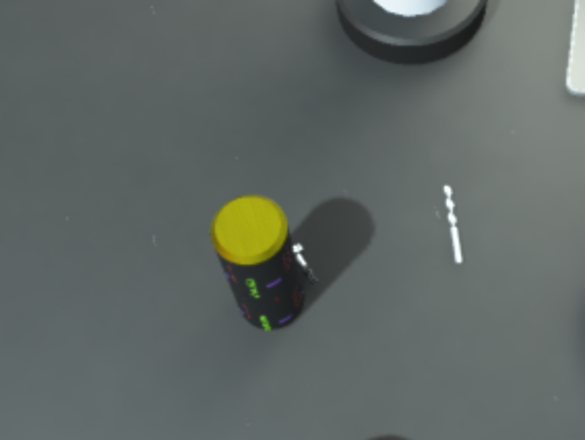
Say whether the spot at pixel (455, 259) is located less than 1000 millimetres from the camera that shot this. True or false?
true
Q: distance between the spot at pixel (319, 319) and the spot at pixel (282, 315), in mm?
about 40 millimetres
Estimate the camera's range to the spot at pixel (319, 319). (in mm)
about 816 millimetres
